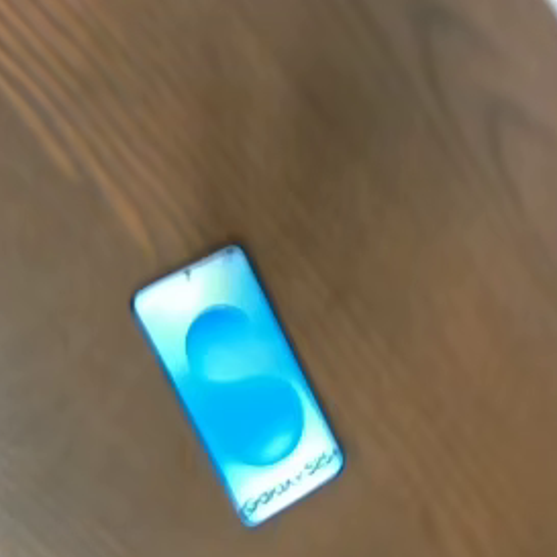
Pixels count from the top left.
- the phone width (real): 2.9 inches
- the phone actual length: 6.1 inches
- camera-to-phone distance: 15.3 inches
